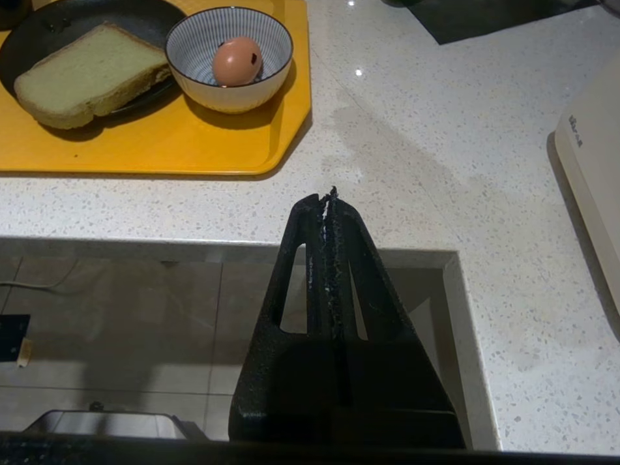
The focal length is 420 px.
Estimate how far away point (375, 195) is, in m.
0.360
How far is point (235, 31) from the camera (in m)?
0.413
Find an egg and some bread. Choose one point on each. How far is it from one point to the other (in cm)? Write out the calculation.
Egg: pixel (238, 58), depth ≈ 38.7 cm
Bread: pixel (107, 68), depth ≈ 40.6 cm
Offset in the image plane ≈ 12.8 cm
Depth offset = 40.6 - 38.7 = 1.9 cm
Straight-line distance = sqrt(offset in the image plane^2 + depth offset^2) = sqrt(12.8^2 + 1.9^2) = 12.9 cm
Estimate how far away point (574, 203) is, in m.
0.372
